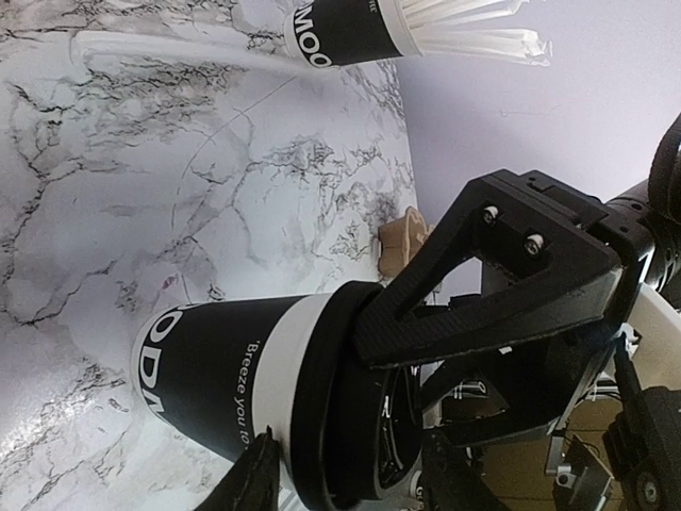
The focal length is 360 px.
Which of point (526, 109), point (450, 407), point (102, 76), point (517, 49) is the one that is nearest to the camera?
point (102, 76)

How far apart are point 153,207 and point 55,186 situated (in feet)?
0.184

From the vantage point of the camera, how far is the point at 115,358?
0.469ft

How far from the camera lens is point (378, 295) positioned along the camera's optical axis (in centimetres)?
11.2

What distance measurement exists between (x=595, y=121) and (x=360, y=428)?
69.2cm

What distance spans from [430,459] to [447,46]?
0.996 feet

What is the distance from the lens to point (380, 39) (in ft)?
0.810

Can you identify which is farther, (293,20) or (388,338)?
(293,20)

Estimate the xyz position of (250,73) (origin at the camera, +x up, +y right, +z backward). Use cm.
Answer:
(14.0, -7.2, -23.5)

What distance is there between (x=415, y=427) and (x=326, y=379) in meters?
0.064

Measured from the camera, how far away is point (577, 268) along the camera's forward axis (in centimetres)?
8.5

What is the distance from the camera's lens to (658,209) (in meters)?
0.127

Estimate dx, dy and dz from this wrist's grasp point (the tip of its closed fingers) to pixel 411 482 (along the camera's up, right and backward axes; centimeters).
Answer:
(-36.2, 11.9, -49.3)

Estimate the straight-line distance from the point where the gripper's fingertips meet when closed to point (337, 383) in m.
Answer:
0.020

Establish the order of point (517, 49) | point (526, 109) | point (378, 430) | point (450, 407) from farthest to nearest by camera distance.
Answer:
point (450, 407) > point (526, 109) > point (517, 49) > point (378, 430)

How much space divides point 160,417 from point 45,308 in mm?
74

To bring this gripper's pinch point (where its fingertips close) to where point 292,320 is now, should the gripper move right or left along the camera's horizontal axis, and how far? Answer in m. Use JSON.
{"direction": "left", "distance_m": 0.018}

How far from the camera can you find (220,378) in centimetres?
11.0

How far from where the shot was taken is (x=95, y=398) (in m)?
0.129

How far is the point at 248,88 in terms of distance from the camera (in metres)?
0.233

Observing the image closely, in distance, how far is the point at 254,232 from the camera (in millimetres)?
241

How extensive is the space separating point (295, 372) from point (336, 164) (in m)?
0.288

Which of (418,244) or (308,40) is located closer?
(308,40)

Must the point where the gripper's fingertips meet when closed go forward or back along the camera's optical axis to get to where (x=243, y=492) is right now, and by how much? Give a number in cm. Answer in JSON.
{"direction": "back", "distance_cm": 3.0}

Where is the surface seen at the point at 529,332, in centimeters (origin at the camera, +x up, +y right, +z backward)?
(-2.0, 5.1, -9.1)

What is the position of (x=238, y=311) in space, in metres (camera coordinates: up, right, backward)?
(-0.018, -0.041, -0.129)

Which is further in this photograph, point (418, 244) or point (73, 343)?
point (418, 244)
